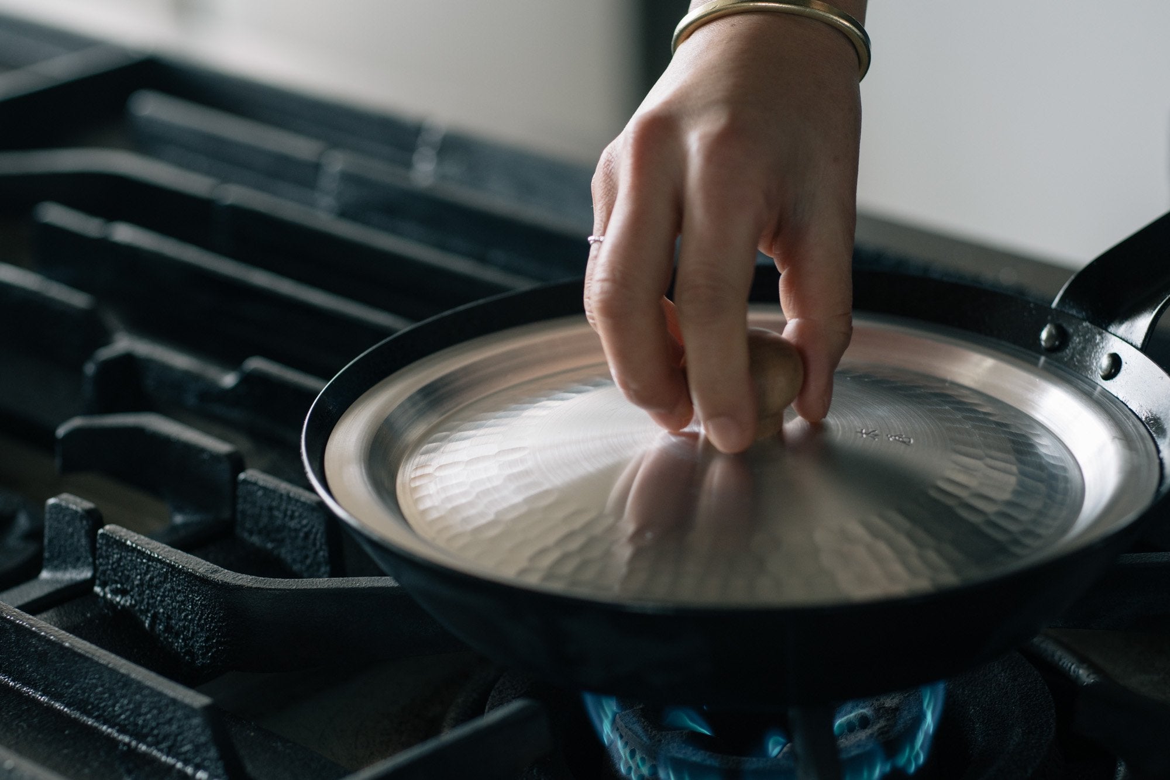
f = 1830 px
How long is the hammered stainless steel lid at its longest point in mm? Roughly is fine. Write numbers in words.
two hundred forty-five millimetres
Camera-to-hammered stainless steel lid range in mm? Roughly is fine. Write numbers in words.
five hundred fourteen millimetres
